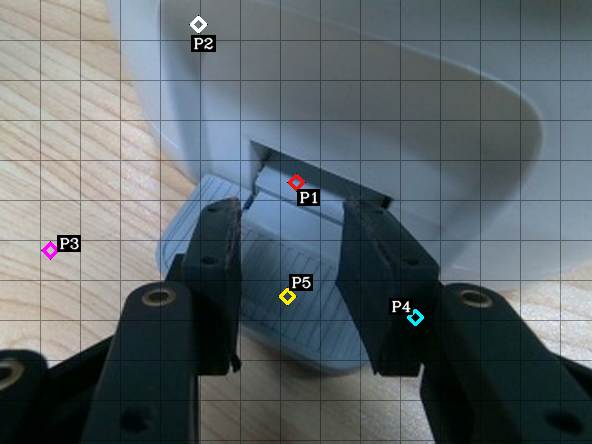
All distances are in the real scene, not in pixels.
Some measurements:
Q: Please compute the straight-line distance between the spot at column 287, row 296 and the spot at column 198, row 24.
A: 67 mm
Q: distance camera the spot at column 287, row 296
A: 106 mm
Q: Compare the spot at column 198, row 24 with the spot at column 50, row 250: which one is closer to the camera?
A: the spot at column 198, row 24
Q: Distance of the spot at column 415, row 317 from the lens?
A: 74 mm
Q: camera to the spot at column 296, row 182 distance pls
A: 127 mm
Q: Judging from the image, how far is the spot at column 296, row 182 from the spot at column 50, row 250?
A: 81 mm
